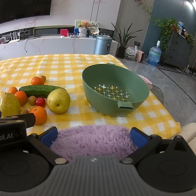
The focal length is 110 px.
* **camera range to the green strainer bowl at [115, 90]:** 0.4 m
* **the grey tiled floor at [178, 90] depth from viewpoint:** 1.5 m
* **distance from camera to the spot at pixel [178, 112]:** 1.1 m
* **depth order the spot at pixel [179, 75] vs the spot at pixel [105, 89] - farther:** the spot at pixel [179, 75]
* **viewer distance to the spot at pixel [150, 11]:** 1.6 m
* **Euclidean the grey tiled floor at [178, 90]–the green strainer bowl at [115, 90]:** 1.7 m
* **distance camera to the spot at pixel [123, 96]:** 0.4 m
